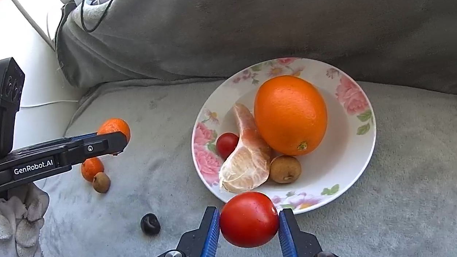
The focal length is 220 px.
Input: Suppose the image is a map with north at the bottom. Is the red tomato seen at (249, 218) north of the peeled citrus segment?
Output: yes
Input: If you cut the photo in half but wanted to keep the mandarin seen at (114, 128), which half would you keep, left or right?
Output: left
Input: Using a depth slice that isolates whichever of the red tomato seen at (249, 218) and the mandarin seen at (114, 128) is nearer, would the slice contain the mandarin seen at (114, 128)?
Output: no
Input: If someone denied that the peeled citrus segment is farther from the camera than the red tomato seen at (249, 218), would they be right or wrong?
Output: wrong
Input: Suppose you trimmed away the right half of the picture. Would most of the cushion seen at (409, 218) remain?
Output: no
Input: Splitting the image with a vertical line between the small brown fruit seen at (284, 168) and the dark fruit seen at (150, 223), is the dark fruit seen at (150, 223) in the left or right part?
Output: left
